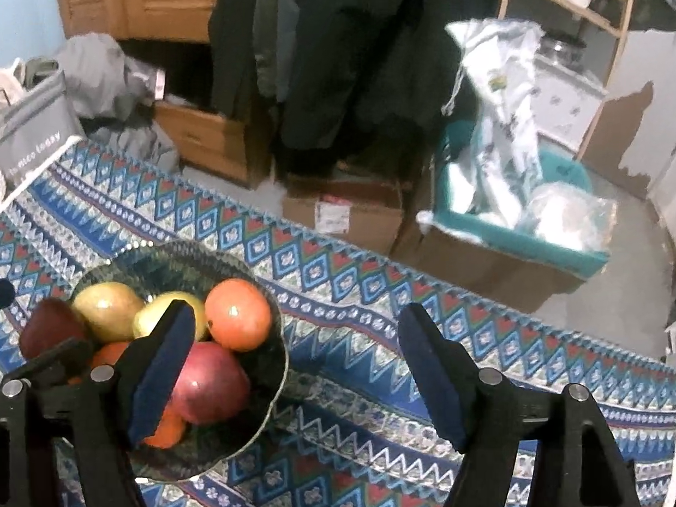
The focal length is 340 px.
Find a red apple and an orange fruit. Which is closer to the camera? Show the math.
Red apple: pixel (210, 391), depth ≈ 21.8 cm
Orange fruit: pixel (238, 310), depth ≈ 26.4 cm
Comparison: 21.8 < 26.4
Closer: red apple
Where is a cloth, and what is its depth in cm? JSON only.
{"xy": [347, 482], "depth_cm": 21.2}
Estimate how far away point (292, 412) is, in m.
0.242
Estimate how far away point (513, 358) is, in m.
0.283
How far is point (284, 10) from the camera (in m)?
0.460
